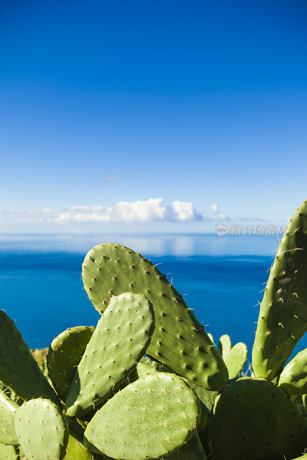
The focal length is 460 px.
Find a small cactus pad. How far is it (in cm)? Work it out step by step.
Position in the image: (167, 307)
Endpoints: (94, 248), (224, 386)
Size in pixels = sqrt((224 - 94)**2 + (386 - 248)**2) = 190 px
Physical size ~ 34.0 cm
Distance from the camera = focal length * physical size / size in pixels = 460 * 34.0 / 190 = 82.3 cm
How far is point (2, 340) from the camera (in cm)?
79.9
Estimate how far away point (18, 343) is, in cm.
82.1
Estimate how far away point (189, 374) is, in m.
0.821
